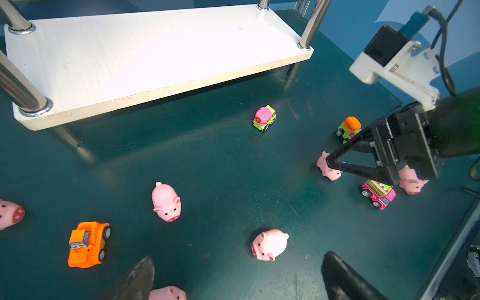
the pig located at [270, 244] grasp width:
4.6 centimetres
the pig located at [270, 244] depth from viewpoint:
21.3 centimetres
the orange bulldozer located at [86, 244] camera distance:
17.8 centimetres
